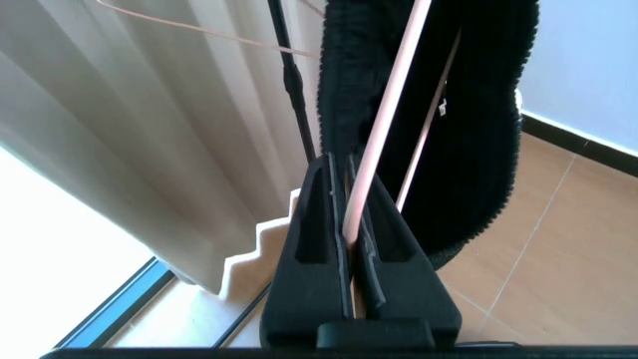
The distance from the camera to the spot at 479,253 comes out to 1.2m.
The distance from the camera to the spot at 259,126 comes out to 0.9m.
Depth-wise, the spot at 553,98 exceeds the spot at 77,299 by 0.2m.
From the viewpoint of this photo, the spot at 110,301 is 1.2m away.
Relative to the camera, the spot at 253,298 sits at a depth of 1.2m.
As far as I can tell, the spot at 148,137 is 0.7m from the camera.
